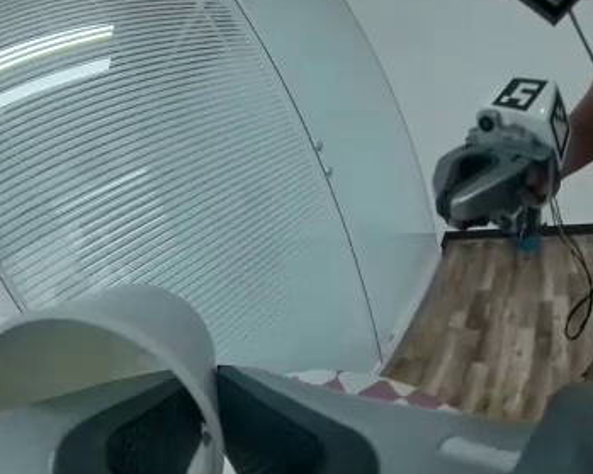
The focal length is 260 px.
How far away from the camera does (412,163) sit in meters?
1.806

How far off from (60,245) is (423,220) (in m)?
2.066

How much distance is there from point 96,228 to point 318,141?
90.1 cm

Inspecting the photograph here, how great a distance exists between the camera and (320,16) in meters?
1.246

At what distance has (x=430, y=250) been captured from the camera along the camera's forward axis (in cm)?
196.9

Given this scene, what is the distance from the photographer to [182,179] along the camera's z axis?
0.646 meters

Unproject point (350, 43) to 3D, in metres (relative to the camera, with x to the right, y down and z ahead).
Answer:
(0.399, -1.175, 1.429)

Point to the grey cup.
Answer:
(101, 344)

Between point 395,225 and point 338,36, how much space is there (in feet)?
3.716

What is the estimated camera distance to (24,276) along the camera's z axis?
351mm

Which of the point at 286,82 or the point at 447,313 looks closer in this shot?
the point at 286,82

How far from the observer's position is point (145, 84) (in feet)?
1.891

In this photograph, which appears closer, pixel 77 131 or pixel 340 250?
pixel 77 131

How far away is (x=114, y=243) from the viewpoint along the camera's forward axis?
0.508m

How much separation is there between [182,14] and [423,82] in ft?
5.463

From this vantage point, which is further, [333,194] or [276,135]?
[333,194]

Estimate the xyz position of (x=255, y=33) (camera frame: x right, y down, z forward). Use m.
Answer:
(-0.113, -0.829, 0.888)

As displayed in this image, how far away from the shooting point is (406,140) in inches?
70.67
